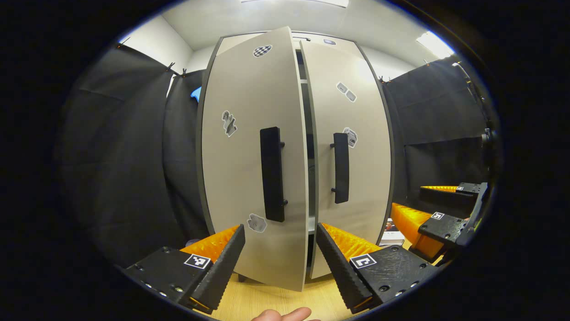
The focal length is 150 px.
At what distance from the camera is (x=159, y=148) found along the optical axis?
0.399 metres

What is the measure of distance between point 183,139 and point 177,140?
28mm

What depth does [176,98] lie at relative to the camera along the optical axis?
0.460 meters

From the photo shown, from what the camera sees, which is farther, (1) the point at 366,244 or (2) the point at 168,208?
(2) the point at 168,208

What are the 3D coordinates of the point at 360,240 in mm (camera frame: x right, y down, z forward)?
(61, 74, 92)

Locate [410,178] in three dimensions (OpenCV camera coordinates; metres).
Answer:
(0.652, 0.102, 0.547)

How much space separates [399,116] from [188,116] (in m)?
1.016

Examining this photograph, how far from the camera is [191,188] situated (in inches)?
18.16

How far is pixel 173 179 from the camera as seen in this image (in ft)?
1.408

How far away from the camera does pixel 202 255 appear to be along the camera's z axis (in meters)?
0.070

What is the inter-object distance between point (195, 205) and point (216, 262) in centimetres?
51.4

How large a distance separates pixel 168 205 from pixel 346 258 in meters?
0.590

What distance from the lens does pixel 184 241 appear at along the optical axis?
0.408 m

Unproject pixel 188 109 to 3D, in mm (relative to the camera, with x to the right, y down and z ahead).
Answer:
(-407, -248, 487)

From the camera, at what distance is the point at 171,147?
0.435 metres

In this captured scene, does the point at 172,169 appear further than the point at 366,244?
Yes

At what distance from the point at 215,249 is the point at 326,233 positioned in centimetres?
9.5

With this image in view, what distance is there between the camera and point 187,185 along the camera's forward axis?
454 millimetres

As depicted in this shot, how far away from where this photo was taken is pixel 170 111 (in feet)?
1.447

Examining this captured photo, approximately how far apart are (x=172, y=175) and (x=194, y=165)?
101 millimetres
